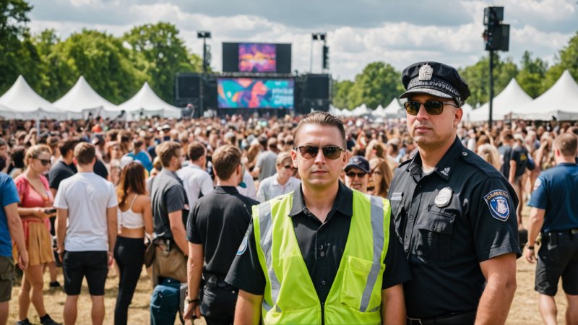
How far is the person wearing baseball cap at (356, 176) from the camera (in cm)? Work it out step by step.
Edges: (358, 155), (359, 191)
Actual span ≈ 32.1 cm
Span in pixels = √((359 − 358)² + (191 − 155)²) = 36 px
Focal length ≈ 580 px
Depth = focal length × actual span ÷ span in pixels = 580 × 32.1 ÷ 36 = 517.2 cm
